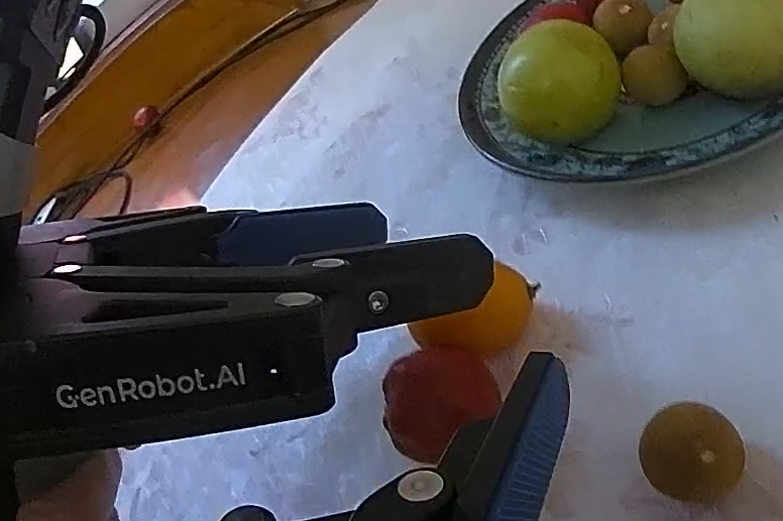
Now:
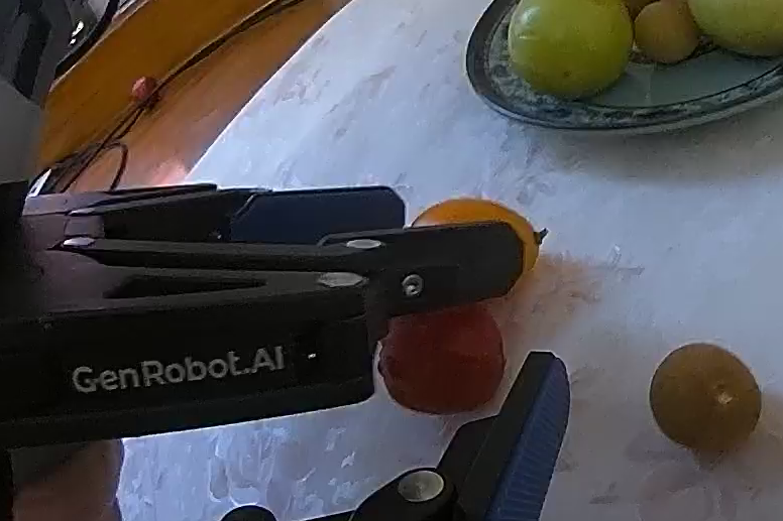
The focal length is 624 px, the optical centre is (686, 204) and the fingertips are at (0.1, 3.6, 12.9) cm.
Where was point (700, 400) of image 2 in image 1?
[686, 458]
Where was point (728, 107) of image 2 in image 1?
[714, 156]
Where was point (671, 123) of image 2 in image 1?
[658, 174]
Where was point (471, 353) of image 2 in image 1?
[470, 408]
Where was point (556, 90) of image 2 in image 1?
[546, 138]
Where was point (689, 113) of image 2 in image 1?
[676, 162]
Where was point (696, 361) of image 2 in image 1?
[682, 421]
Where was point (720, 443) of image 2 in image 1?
[707, 496]
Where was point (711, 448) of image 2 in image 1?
[698, 500]
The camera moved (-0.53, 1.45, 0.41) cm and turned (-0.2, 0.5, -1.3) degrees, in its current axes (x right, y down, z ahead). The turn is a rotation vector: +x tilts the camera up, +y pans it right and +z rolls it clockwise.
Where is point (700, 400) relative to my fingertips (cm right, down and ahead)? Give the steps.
Same point in image 1: (686, 458)
Lens distortion: too large to triangulate
Depth ≈ 12.3 cm
Right of the camera = (x − centre x) × depth / focal length = (700 − 686) × 12.3 / 624 = 0.3 cm
Down from the camera = (y − centre y) × depth / focal length = (400 − 204) × 12.3 / 624 = 3.9 cm
Offset = (right, down, depth) − fingertips = (0.3, 3.9, 12.3) − (0.1, 3.6, 12.9) = (0.2, 0.3, -0.6) cm
Is that point where the fingertips would close? yes
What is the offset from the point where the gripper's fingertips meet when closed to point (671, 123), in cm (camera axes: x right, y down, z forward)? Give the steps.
Same point in image 1: (658, 174)
Lens distortion: small
Without the rotation = (658, 174) rotated by (0.2, -0.5, 1.3) degrees = (653, 171)
Parallax in y = 171 − 123 = 48 px
Pixels from centre = 171 − 204 = -33 px
Depth = (focal length × move down − pixels from centre × move ahead) / parallax = (624 × 1.45 − (-33) × 0.41) / 48 = (904.8 − (-13.53)) / 48 = 918.33 / 48 = 19.1 cm
Right of the camera = (x − centre x) × depth / focal length = (671 − 686) × 19.1 / 624 = -0.5 cm
Down from the camera = (y − centre y) × depth / focal length = (123 − 204) × 19.1 / 624 = -2.5 cm
Offset = (right, down, depth) − fingertips = (-0.5, -2.5, 19.1) − (0.1, 3.6, 12.9) = (-0.6, -6.1, 6.2) cm
Is that point where the fingertips would close? no
